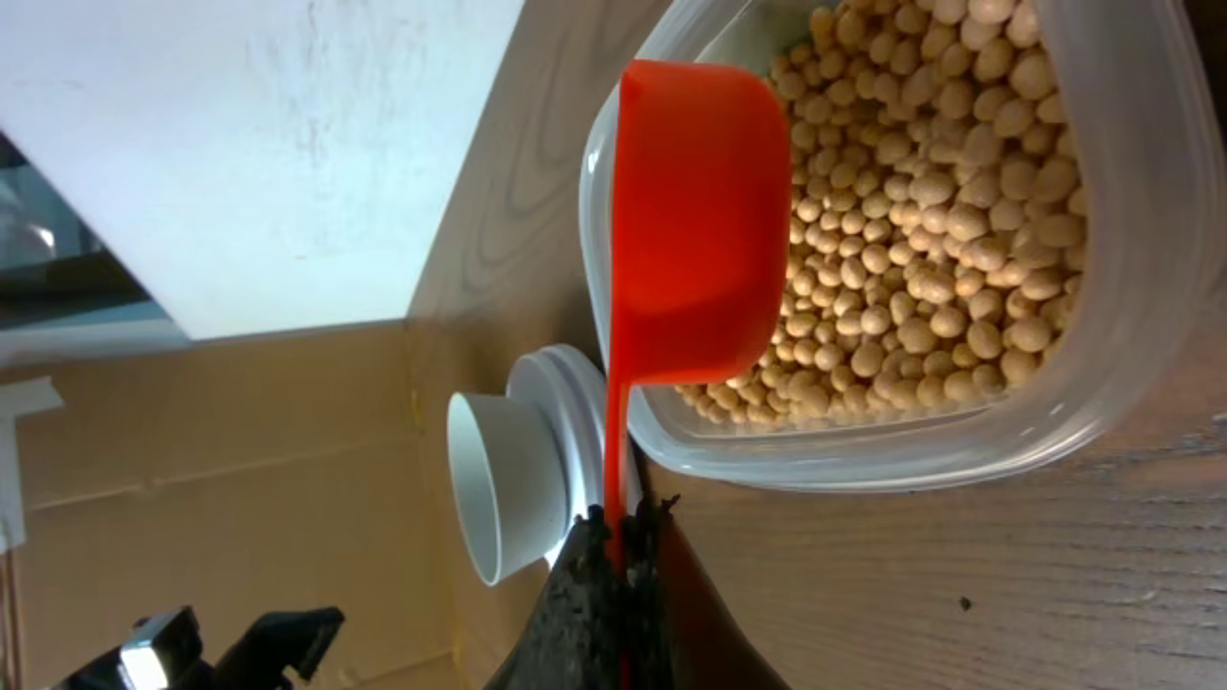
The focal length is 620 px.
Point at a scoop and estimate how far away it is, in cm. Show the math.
Location: (700, 163)
Edge pixels: (611, 313), (774, 322)
Size in pixels = √((774 − 611)² + (322 − 313)²) = 163 px
Physical size ≈ 2.8 cm
Depth = focal length × physical size / size in pixels = 620 × 2.8 / 163 = 10.7 cm
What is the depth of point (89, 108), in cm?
45.8
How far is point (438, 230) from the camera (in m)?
0.810
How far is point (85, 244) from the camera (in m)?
0.744
